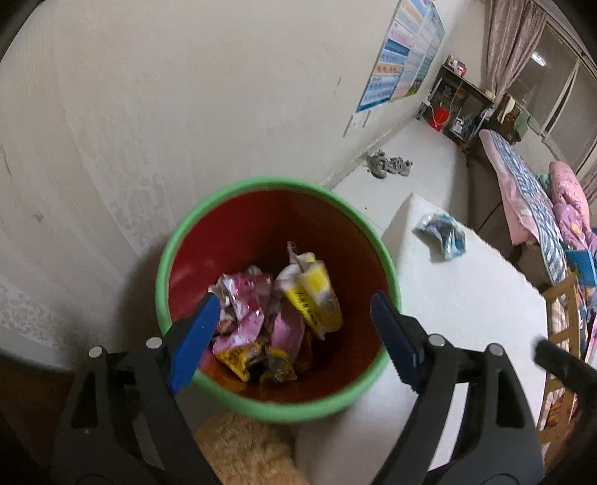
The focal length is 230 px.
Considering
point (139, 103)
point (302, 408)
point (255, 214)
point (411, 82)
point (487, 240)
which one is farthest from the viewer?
point (411, 82)

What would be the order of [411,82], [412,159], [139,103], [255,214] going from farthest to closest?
[412,159], [411,82], [255,214], [139,103]

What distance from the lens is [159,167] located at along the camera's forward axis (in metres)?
0.247

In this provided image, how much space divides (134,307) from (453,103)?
302.4 centimetres

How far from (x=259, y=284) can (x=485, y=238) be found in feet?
3.311

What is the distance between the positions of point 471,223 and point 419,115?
64.29 inches

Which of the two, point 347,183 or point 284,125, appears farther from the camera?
point 347,183

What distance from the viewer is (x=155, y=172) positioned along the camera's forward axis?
24.6cm

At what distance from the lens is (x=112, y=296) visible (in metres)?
0.284

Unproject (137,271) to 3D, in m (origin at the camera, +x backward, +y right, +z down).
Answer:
(-0.315, -0.269, 0.062)

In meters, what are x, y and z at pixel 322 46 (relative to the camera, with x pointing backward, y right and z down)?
(-0.315, 0.045, -0.341)

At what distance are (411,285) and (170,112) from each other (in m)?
0.357

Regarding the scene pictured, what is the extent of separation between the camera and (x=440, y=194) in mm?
1229

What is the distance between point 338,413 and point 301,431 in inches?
2.12

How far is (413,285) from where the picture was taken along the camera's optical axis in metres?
0.260

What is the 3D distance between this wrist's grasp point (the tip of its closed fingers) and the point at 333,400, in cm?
9.6

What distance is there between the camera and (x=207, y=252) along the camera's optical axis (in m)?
0.267

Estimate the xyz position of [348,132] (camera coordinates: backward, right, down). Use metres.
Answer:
(-0.730, 0.178, -0.351)

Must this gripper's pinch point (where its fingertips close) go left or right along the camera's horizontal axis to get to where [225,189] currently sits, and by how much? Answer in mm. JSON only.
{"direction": "left", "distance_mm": 78}

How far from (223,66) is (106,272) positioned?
32.9 cm

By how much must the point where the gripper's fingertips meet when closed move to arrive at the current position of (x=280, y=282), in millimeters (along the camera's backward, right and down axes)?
(-148, -21, 25)

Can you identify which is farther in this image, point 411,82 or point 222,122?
point 411,82

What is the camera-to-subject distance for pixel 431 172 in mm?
1360

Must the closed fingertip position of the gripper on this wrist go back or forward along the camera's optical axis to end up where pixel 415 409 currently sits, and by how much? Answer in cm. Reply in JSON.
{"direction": "back", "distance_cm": 8.8}

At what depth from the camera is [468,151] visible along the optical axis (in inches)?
73.35

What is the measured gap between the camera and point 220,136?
0.995 feet

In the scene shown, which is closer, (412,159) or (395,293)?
(395,293)
